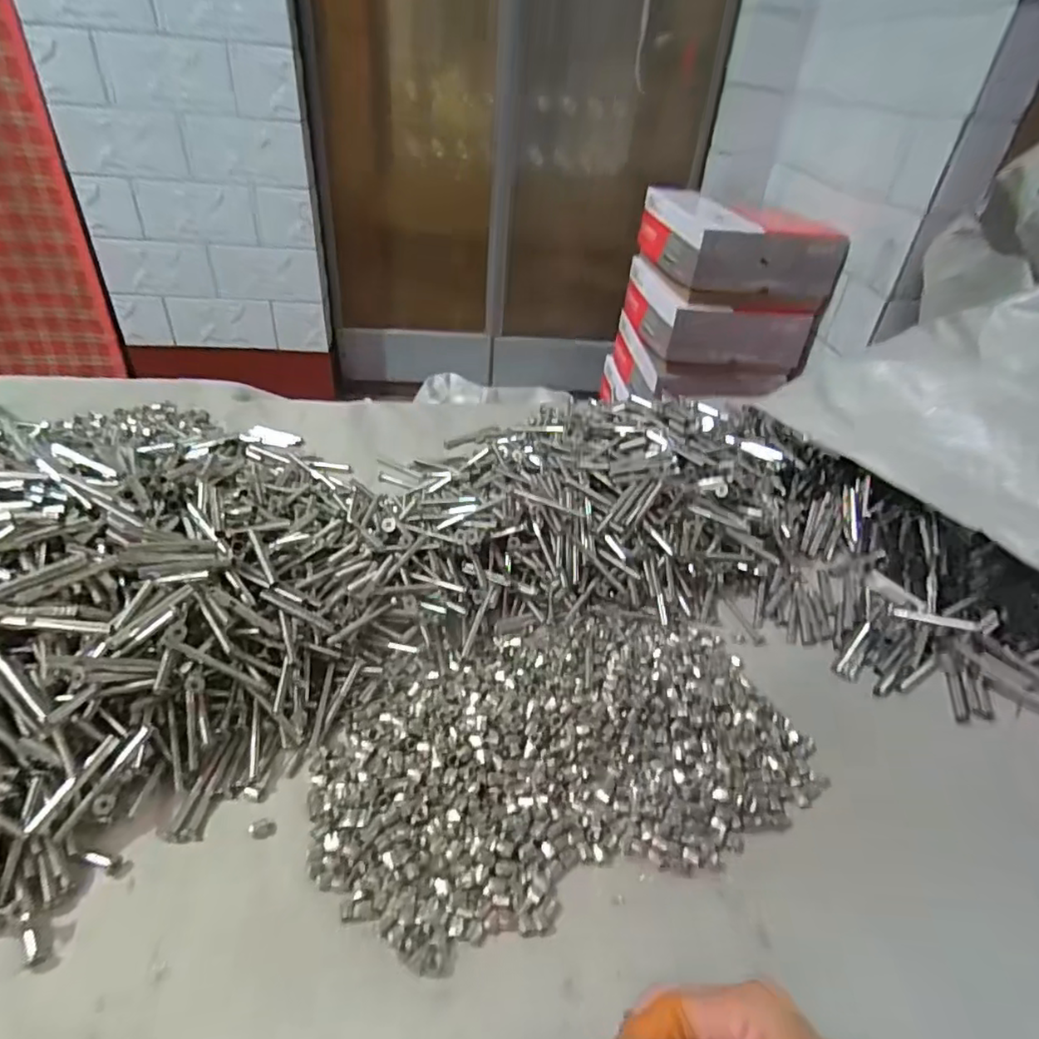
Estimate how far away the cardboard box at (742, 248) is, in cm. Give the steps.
Opposite edges: (638, 230), (839, 277)
Real size ≈ 44.7 cm
Size in pixels = √((839 − 638)² + (277 − 230)²) = 206 px
Focal length ≈ 620 px
Depth = focal length × real size / size in pixels = 620 × 44.7 / 206 = 134.5 cm
